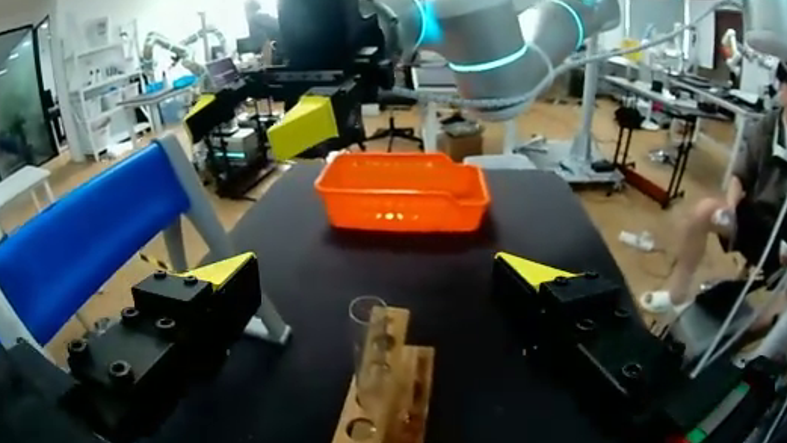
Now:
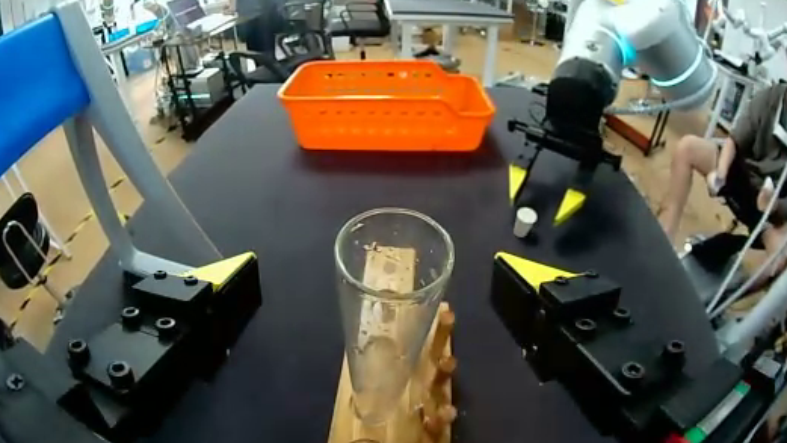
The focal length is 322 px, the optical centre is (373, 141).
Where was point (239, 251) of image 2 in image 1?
[281, 305]
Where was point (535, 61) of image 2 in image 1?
[558, 121]
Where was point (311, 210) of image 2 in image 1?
[338, 278]
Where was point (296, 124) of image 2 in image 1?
[328, 208]
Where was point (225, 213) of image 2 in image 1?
[270, 276]
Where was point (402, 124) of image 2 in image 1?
[412, 211]
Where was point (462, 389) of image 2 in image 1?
[437, 409]
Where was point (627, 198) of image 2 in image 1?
[603, 268]
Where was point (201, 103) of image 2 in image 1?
[236, 161]
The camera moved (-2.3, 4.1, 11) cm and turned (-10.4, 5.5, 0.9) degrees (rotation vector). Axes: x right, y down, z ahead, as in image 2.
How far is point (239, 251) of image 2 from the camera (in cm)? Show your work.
In image 1: (281, 305)
Lens distortion: too large to triangulate
Depth by eye ≈ 30.5 cm
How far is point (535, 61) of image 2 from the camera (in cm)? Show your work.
In image 1: (558, 121)
Lens distortion: too large to triangulate
Depth by eye ≈ 330.0 cm
